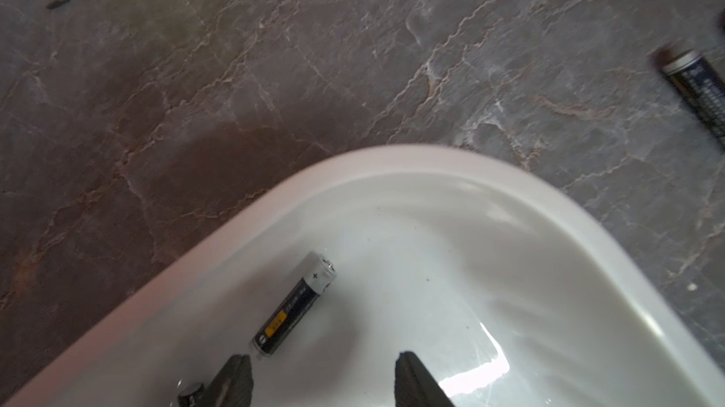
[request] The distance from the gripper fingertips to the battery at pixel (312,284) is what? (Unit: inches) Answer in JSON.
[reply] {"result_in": 1.1}
